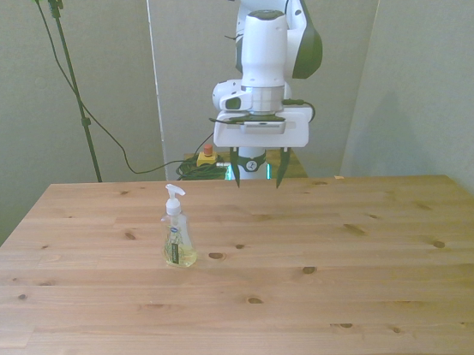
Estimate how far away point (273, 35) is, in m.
0.597
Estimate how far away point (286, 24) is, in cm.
60.7
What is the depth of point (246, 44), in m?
0.622
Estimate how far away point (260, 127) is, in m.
0.695
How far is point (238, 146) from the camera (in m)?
0.724
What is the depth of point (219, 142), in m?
0.715
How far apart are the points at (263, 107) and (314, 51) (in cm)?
16.1
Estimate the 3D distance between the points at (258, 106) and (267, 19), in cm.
14.8
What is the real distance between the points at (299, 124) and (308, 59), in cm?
13.3
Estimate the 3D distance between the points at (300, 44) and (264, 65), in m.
0.121
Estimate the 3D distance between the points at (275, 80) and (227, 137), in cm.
14.5
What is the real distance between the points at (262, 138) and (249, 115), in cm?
5.5
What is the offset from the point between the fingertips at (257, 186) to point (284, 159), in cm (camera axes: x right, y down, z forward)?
4.9, -5.4, -4.6
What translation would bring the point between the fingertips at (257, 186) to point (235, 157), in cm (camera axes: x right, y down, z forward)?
-5.4, -6.0, -3.5
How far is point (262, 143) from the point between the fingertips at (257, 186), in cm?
10.7
